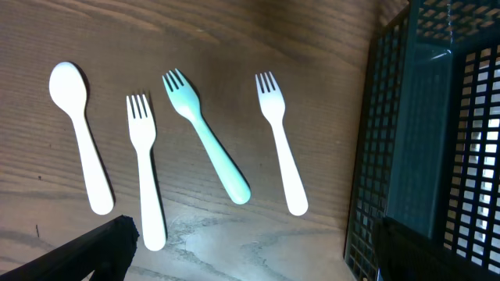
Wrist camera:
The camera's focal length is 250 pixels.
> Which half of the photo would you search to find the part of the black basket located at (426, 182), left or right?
right
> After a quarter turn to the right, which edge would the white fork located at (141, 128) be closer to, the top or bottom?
top
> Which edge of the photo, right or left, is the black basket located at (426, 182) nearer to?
right
